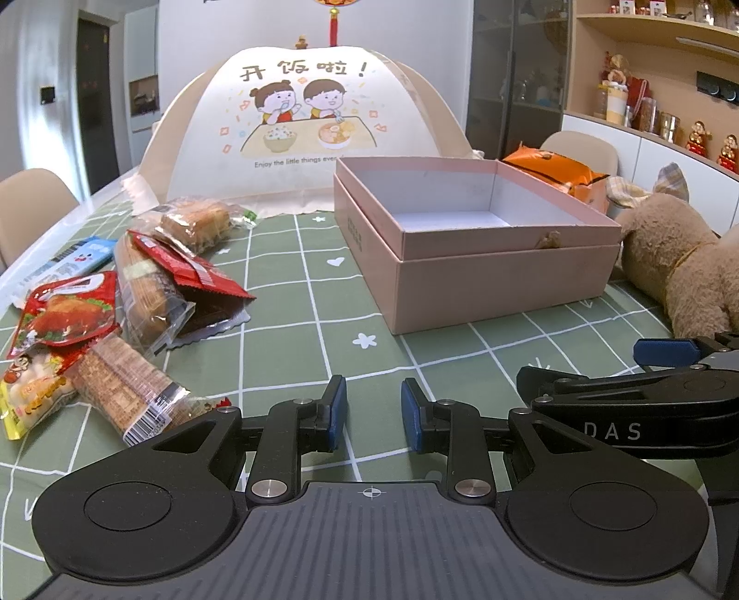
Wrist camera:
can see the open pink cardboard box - Y
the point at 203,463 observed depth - 6.3 cm
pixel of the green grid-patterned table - 287,350
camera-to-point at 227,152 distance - 37.3 cm
